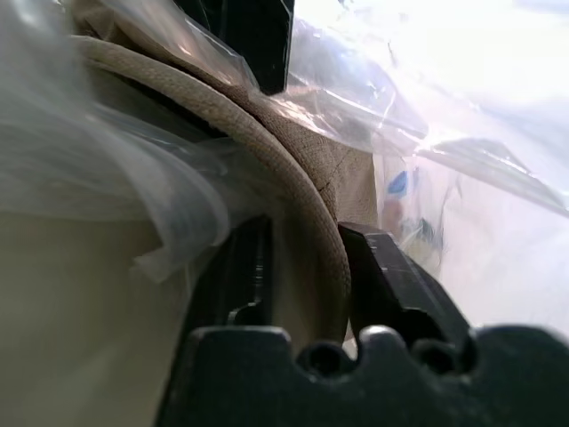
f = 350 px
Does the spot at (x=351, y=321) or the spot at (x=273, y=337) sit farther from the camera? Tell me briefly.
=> I think the spot at (x=351, y=321).
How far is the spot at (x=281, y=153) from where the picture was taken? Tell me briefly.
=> Depth: 3.1 in.
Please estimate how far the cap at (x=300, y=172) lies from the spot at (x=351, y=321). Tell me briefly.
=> Close to 1.5 in.
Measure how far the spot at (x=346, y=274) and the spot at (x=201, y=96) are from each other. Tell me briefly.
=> My estimate is 2.1 in.
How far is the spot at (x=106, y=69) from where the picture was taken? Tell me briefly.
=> Roughly 3.4 in from the viewpoint.
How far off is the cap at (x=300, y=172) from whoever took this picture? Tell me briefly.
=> It's roughly 3.2 in from the lens.
